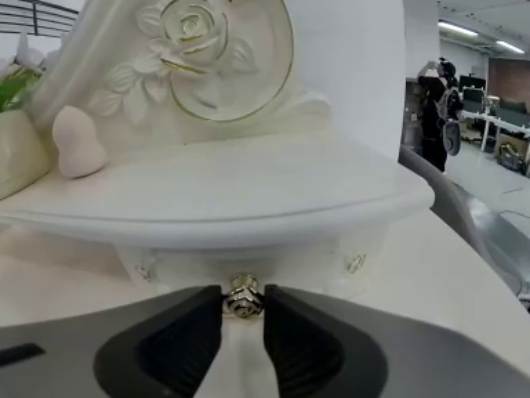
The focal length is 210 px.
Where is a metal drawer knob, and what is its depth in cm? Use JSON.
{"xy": [240, 299], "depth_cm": 8.7}
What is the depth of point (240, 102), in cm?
17.7
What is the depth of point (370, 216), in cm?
7.5
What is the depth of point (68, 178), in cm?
14.9
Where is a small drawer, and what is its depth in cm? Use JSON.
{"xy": [258, 253], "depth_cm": 9.3}
